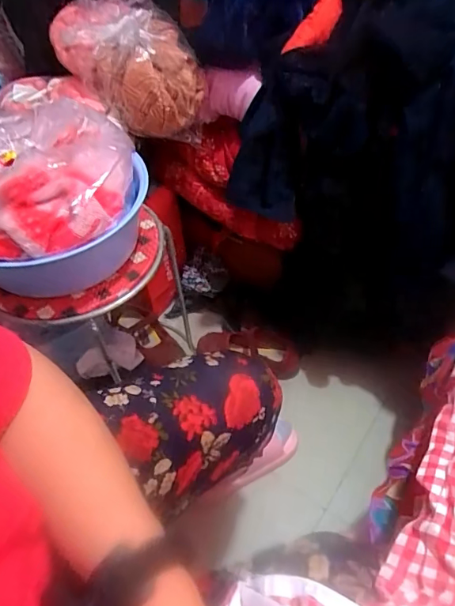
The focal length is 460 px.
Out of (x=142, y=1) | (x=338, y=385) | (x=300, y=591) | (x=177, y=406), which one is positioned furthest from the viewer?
(x=338, y=385)

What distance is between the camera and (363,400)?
3.246 feet

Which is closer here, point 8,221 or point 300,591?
point 300,591

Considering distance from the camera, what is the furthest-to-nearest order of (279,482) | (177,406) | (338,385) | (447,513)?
(338,385), (279,482), (177,406), (447,513)

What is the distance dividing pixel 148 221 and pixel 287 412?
0.522m

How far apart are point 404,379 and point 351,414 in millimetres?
131

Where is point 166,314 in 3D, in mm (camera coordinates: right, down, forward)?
(-151, 28, 1128)

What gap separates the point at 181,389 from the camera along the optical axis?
1.604ft

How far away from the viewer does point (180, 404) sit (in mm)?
477

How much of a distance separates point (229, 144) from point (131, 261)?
307 millimetres

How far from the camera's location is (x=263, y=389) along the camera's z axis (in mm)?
505

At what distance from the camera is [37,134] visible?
1.859ft

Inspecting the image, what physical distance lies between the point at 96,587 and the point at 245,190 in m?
0.683

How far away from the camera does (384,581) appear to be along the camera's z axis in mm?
379

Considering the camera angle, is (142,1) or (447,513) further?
(142,1)

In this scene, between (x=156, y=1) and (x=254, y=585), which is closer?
(x=254, y=585)

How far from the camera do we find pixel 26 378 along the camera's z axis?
33.6 cm

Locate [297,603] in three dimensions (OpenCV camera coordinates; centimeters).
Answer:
(5.0, 21.7, 33.0)

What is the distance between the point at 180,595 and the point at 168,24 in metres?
0.757

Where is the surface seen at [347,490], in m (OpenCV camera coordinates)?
(0.229, 0.358, 0.875)

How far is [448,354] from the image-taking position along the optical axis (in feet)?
2.426

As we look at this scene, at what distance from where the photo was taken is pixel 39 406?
0.339m

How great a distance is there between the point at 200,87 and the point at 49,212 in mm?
376
